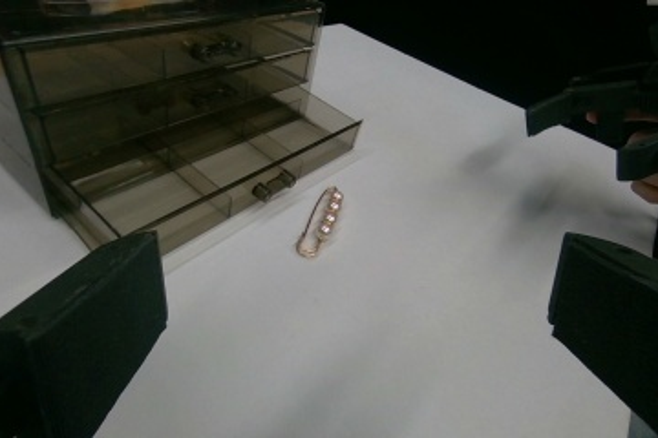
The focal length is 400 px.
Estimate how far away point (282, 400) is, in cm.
18.9
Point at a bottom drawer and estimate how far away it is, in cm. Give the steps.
Location: (169, 183)
Endpoints: (70, 222), (358, 126)
Span in the image = sqrt((358 - 70)^2 + (222 - 126)^2) = 304 px
Physical span: about 22.1 cm
Depth = focal length * physical span / span in the image = 400 * 22.1 / 304 = 29.1 cm
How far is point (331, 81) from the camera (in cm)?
46.4
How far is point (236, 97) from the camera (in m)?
0.30
